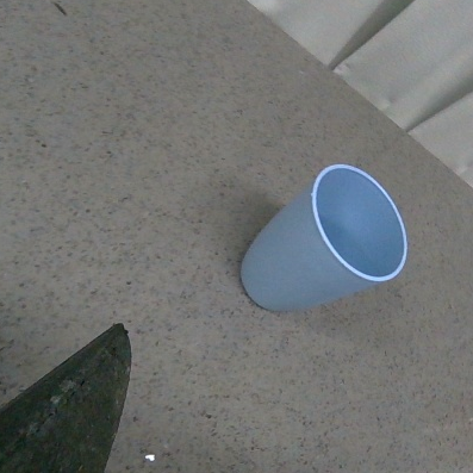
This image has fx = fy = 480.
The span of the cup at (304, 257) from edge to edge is 70mm.
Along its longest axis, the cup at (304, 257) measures 113mm.
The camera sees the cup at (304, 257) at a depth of 281mm.
